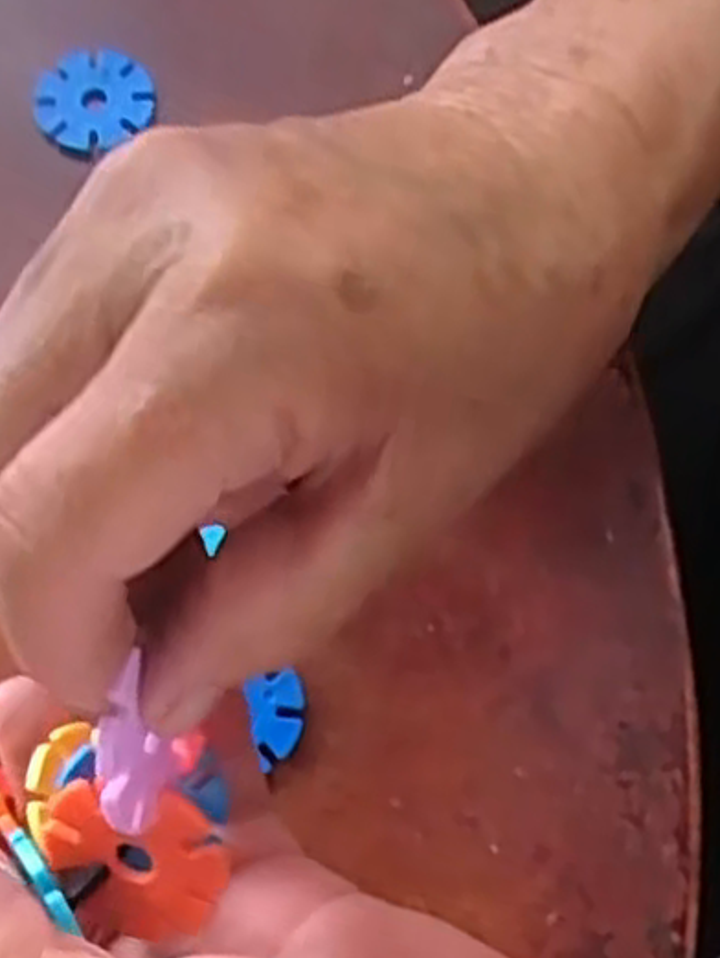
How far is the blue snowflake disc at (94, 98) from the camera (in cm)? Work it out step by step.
Edge pixels: (32, 104), (157, 104)
Actual size ≈ 3.3 cm
Size in pixels = 157 - 32 = 125 px
Focal length ≈ 1310 px
Distance from the camera = focal length * actual size / size in pixels = 1310 * 3.3 / 125 = 34.6 cm
